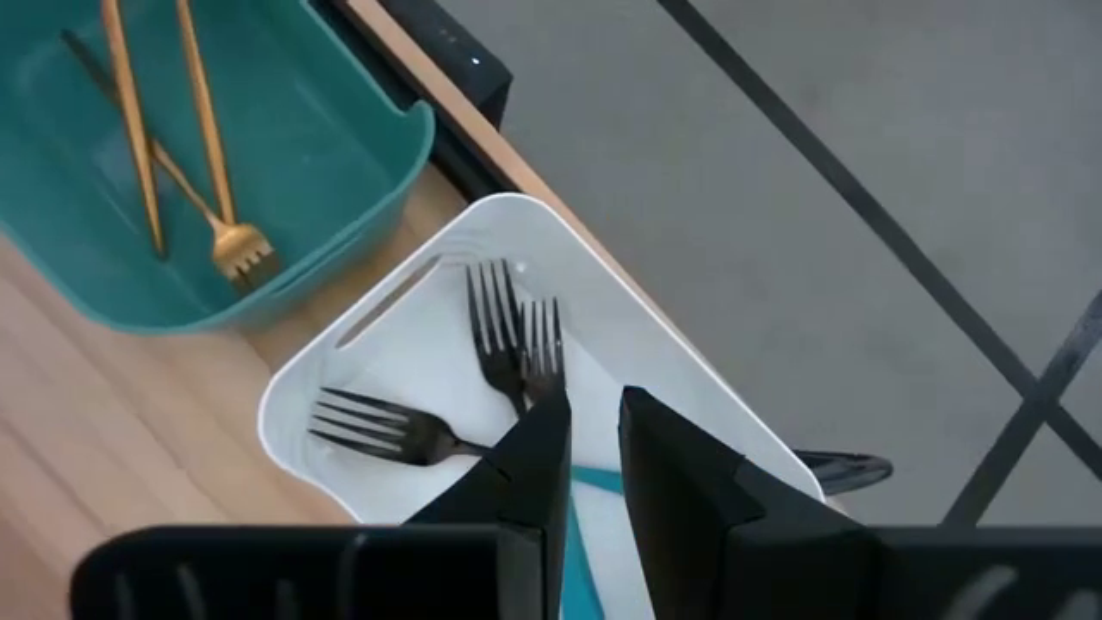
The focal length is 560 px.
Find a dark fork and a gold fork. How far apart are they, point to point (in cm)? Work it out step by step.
Dark fork: at (495, 324), depth ~ 28.5 cm
Gold fork: at (247, 259), depth ~ 25.5 cm
Gap in the image plane ~ 11.5 cm
Depth gap = 28.5 - 25.5 = 3.0 cm
Straight-line distance = sqrt(gap in the image plane**2 + depth gap**2) = sqrt(11.5**2 + 3.0**2) = 11.9 cm
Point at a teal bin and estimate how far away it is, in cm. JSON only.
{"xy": [328, 148], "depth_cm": 29.3}
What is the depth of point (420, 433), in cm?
26.8
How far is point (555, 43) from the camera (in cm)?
129.2
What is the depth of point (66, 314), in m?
0.256
